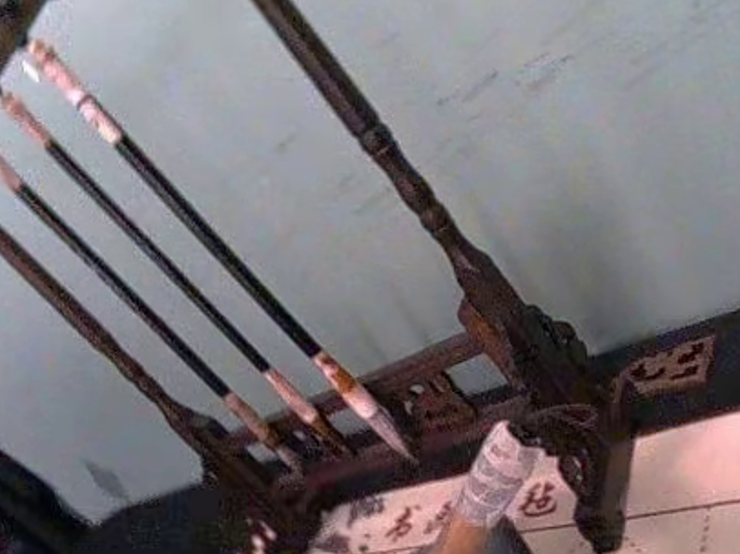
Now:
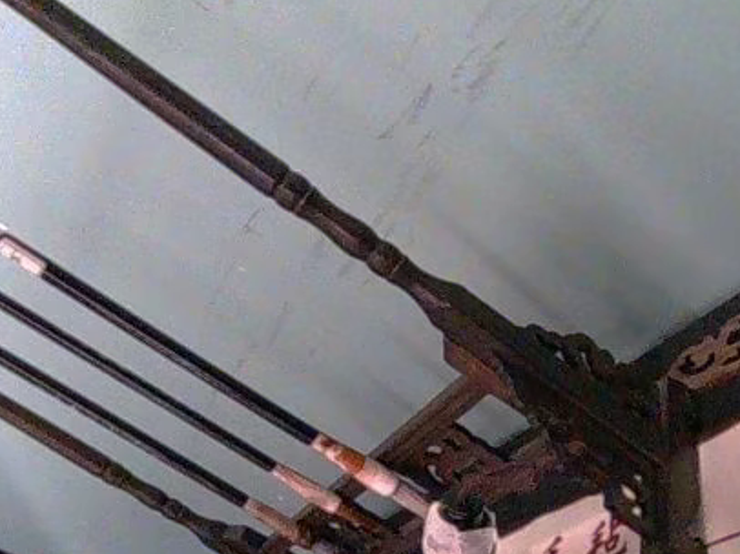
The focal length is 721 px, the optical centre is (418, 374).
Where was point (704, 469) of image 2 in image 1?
[636, 457]
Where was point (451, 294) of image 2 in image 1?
[481, 262]
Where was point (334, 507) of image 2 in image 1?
[311, 418]
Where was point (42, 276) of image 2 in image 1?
[116, 145]
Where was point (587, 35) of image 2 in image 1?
[643, 75]
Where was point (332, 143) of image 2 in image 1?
[390, 95]
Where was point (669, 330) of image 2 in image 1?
[627, 339]
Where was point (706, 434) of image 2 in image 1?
[644, 430]
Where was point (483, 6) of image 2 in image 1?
[565, 22]
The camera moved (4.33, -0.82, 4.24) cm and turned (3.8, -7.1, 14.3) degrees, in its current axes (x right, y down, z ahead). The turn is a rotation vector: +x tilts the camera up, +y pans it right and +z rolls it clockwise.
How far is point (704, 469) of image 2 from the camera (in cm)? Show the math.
Same point in image 1: (636, 457)
Lens distortion: small
Corrected for the turn = (636, 457) rotated by (-3.8, 7.1, -14.3) degrees = (760, 439)
Disparity in x = 760 - 704 = 56 px
Pixels from centre = 760 - 418 = 342 px
Depth = (focal length × move right - pixels from centre × move ahead) / disparity = (721 × 4.33 - 342 × 4.24) / 56 = (3121.93 - 1450.08) / 56 = 1671.85 / 56 = 29.9 cm
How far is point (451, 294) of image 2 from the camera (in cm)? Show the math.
Same point in image 1: (481, 262)
Lens distortion: small
Corrected for the turn = (481, 262) rotated by (-3.8, 7.1, -14.3) degrees = (546, 285)
Disparity in x = 546 - 451 = 95 px
Pixels from centre = 546 - 418 = 128 px
Depth = (focal length × move right - pixels from centre × move ahead) / disparity = (721 × 4.33 - 128 × 4.24) / 95 = (3121.93 - 542.72) / 95 = 2579.21 / 95 = 27.1 cm
